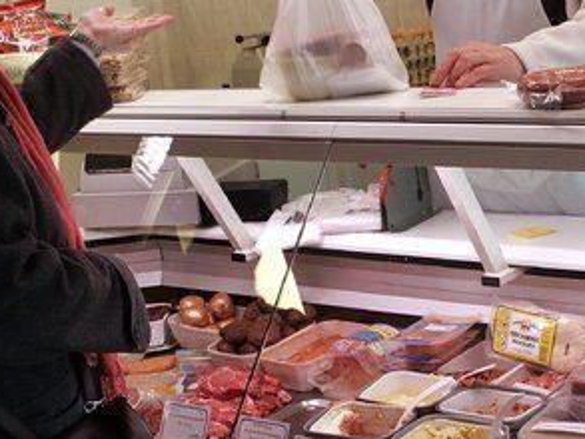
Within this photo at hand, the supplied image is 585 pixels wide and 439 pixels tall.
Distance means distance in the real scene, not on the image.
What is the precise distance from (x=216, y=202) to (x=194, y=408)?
0.63 meters

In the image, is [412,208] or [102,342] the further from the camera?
[412,208]

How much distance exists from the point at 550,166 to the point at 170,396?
3.98 feet

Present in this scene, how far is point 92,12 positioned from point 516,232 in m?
1.16

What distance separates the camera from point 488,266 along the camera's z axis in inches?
115

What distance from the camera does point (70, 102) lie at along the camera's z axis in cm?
256

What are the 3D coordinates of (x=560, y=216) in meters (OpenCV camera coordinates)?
(0.71, -0.01, 3.25)

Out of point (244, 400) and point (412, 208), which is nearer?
point (244, 400)

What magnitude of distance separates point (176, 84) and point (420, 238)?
6060 mm

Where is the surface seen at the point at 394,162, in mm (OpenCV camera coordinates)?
(206, -115, 2503)

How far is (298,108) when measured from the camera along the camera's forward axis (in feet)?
8.62

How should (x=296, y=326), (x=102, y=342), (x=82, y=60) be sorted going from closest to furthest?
1. (x=102, y=342)
2. (x=82, y=60)
3. (x=296, y=326)

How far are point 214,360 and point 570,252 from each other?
0.91 m

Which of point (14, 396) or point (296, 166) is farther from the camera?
point (296, 166)

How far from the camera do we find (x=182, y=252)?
134 inches

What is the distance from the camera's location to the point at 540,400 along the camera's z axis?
271cm

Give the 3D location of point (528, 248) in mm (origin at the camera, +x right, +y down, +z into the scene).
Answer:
(565, 70, 2937)

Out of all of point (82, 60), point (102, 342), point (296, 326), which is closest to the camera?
point (102, 342)

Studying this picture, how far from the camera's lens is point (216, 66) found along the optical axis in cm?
876

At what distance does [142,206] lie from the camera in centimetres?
340

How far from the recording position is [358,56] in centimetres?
267

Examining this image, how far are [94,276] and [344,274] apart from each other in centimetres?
119

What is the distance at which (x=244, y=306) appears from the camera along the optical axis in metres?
3.24
